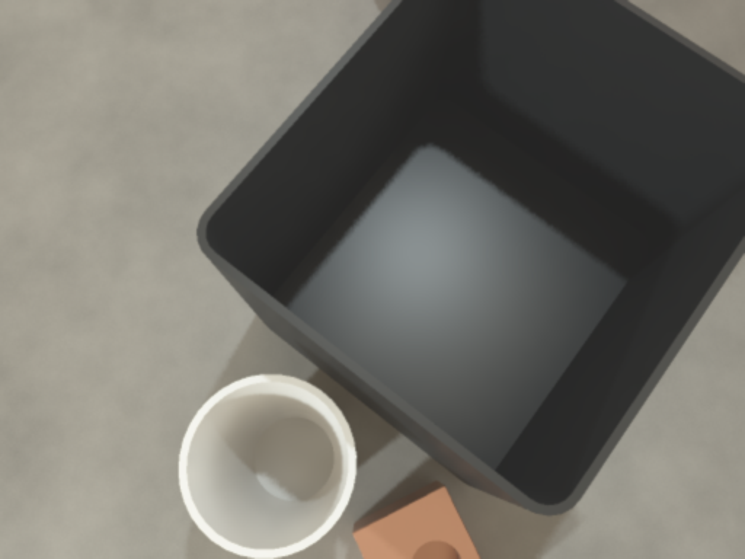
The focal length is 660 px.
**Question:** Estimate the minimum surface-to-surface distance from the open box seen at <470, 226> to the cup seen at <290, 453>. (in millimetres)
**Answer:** 11 millimeters

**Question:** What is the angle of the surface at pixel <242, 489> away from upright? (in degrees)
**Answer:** 6°

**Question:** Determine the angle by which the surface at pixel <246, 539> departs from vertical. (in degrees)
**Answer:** 7°

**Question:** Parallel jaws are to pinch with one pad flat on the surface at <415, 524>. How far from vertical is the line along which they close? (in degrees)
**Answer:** 0°

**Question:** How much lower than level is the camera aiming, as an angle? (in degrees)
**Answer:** 76°

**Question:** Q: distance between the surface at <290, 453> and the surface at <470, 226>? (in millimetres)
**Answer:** 164 millimeters

